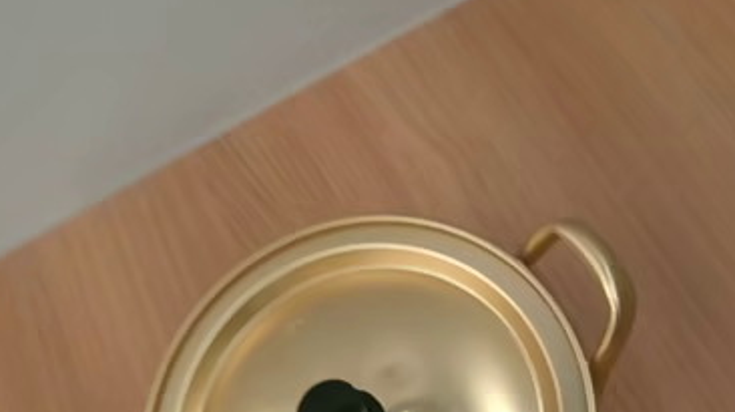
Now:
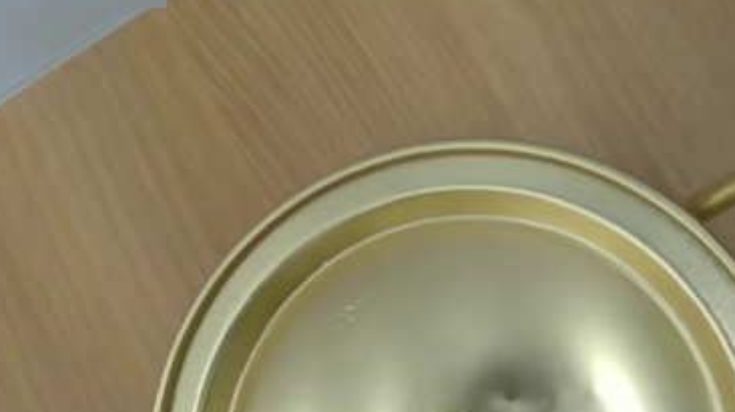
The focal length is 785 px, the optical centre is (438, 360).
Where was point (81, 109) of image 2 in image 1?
[124, 223]
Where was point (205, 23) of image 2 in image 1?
[219, 165]
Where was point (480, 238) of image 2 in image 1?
[384, 280]
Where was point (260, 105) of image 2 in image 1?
[252, 219]
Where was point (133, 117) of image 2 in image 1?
[161, 228]
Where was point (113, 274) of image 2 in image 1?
[134, 336]
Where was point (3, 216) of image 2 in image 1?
[57, 296]
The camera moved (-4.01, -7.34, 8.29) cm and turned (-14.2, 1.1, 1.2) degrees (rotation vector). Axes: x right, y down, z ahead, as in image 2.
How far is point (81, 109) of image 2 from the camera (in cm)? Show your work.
Match in image 1: (124, 223)
Lens distortion: small
Corrected for the turn = (124, 223) rotated by (14.2, -1.1, -1.2) degrees = (76, 14)
Disparity in y = 14 - 109 = -95 px
Pixels from centre = 14 - 360 = -346 px
Depth = (focal length * move down - pixels from centre * move ahead) / disparity = (785 * (-7.34) - (-346) * 8.29) / (-95) = (-5761.9 - (-2868.34)) / (-95) = -2893.56 / (-95) = 30.5 cm
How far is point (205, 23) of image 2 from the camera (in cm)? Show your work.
Match in image 1: (219, 165)
Lens distortion: small
Corrected for the turn = (219, 165) rotated by (14.2, -1.1, -1.2) degrees = (173, -56)
Disparity in y = -56 - 23 = -79 px
Pixels from centre = -56 - 360 = -416 px
Depth = (focal length * move down - pixels from centre * move ahead) / disparity = (785 * (-7.34) - (-416) * 8.29) / (-79) = (-5761.9 - (-3448.64)) / (-79) = -2313.26 / (-79) = 29.3 cm
